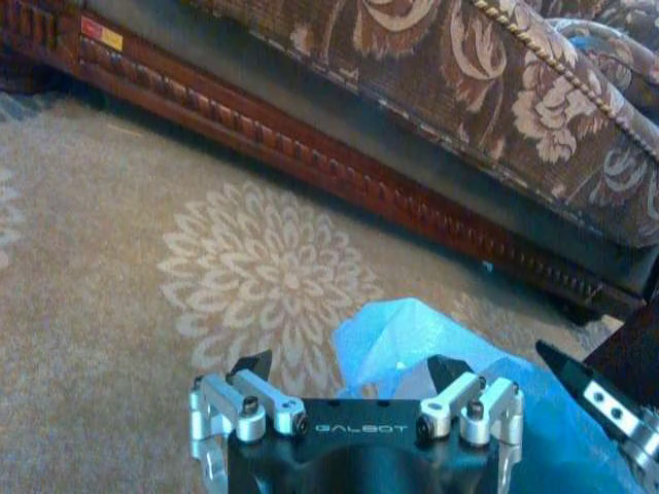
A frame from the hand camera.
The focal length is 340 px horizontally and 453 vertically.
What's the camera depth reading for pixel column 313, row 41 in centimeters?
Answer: About 50.3 centimetres
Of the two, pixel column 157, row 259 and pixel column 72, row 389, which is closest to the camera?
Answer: Pixel column 72, row 389
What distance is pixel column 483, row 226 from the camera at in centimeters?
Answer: About 85.7 centimetres
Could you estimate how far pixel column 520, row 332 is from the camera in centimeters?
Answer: About 95.7 centimetres
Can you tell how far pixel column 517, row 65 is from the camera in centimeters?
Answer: About 58.0 centimetres
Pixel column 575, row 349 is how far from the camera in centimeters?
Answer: About 107.5 centimetres
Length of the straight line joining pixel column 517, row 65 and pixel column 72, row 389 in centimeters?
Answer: About 73.6 centimetres
